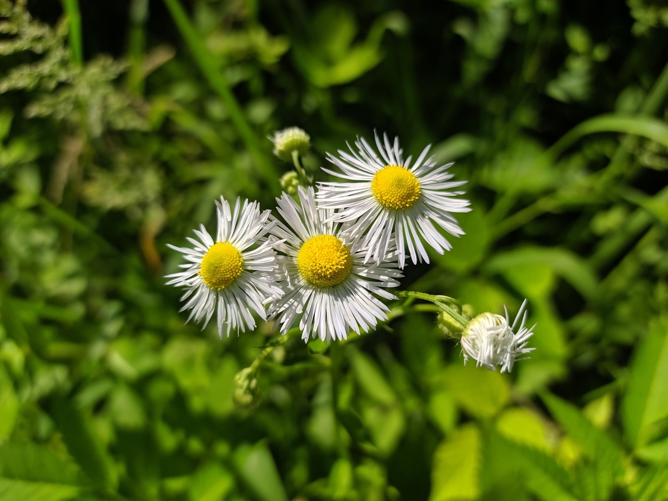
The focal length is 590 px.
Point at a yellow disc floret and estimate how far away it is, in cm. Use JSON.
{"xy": [324, 261], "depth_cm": 7.4}
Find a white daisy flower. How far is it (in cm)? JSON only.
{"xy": [327, 274], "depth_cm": 7.4}
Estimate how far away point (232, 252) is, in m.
0.076
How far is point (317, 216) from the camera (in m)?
0.076
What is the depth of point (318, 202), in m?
0.075
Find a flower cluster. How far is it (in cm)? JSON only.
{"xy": [330, 248], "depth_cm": 7.5}
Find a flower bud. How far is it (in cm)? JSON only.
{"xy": [496, 340], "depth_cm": 6.7}
